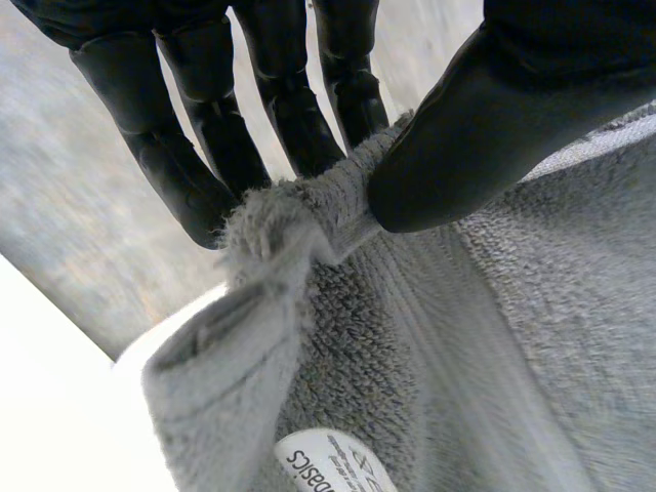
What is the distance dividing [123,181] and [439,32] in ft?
1.689

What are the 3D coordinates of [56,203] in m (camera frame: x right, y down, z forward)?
(-0.359, -0.061, 0.526)

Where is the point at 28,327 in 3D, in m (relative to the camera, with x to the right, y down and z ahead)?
(-0.362, 0.094, 0.480)

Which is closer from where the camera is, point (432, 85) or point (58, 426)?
point (58, 426)

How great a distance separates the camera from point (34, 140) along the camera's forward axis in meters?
0.496

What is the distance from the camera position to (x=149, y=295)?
603 mm

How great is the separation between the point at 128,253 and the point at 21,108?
0.712 ft

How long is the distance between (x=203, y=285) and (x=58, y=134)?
0.276 meters

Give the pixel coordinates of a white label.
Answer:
(333, 466)

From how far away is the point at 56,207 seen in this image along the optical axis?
528mm

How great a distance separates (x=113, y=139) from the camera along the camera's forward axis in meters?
0.523

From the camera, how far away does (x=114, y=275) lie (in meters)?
0.577

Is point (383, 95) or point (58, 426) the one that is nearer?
point (58, 426)

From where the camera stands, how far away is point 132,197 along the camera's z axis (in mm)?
552

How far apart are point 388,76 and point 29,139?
49.5 centimetres

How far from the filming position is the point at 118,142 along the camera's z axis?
526 millimetres

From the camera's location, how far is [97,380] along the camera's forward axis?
536 millimetres
